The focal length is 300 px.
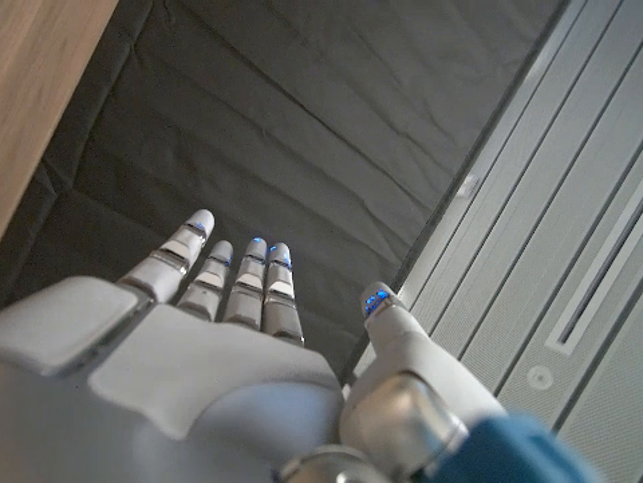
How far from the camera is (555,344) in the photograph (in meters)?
1.145

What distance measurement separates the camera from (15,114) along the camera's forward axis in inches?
15.81

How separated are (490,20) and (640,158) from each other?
0.891 metres

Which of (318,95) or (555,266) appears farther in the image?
(555,266)

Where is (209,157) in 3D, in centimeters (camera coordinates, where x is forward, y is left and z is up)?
(61.5, 23.9, 16.3)

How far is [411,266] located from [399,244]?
2.73 inches

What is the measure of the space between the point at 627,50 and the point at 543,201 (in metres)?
0.691

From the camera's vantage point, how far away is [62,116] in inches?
20.25

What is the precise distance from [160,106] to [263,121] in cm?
20.7

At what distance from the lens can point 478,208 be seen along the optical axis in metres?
1.738

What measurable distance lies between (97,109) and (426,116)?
0.722 metres

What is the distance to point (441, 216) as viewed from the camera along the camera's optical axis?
0.838 metres

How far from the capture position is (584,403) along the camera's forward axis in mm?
1012

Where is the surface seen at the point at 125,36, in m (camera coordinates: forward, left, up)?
(0.533, 0.368, 0.353)

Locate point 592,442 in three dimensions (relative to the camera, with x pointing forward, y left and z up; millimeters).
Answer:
(961, -785, -545)

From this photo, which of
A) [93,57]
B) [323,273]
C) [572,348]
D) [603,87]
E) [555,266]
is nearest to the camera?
[93,57]

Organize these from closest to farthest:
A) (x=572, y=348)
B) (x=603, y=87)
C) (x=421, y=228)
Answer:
(x=421, y=228) → (x=572, y=348) → (x=603, y=87)

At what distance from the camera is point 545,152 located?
157.0 cm

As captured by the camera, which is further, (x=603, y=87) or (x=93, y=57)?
(x=603, y=87)

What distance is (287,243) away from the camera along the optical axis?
702 millimetres

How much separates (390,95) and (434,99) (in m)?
0.120

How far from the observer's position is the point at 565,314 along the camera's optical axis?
1.164 metres
